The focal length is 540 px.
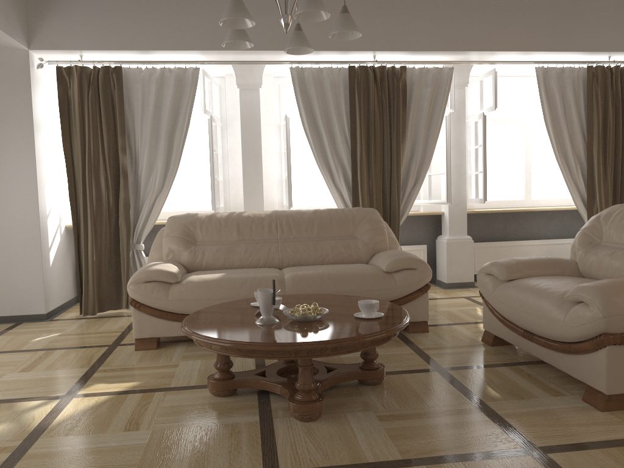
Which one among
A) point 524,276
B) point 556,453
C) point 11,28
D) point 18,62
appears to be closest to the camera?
point 556,453

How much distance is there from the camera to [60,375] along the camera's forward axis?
3.15 meters

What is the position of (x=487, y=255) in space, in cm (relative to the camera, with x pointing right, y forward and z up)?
(194, 599, -24)

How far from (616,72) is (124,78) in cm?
471

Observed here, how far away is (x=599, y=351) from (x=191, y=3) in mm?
4105

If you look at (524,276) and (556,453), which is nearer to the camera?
(556,453)

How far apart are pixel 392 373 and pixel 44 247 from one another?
10.9 ft

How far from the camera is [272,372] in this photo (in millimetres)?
2829

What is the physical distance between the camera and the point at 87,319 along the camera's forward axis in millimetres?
4702

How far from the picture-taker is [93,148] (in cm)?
473

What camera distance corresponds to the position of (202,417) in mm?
2475

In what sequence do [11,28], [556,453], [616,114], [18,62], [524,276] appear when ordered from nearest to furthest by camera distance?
[556,453] < [524,276] < [11,28] < [18,62] < [616,114]

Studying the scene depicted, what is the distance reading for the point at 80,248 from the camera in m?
4.83

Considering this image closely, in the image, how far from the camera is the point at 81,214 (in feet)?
15.7

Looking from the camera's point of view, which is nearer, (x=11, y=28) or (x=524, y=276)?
(x=524, y=276)

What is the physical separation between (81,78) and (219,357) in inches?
125

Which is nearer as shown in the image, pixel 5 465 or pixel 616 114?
pixel 5 465

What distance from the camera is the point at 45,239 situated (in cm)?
474

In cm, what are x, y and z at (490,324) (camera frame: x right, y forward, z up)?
(116, 350, -59)

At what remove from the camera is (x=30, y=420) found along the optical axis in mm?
2509

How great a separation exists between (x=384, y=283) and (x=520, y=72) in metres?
3.54

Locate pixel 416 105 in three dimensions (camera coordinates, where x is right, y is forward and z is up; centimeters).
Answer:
(100, 519, 124)

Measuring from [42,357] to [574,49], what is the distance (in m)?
5.22
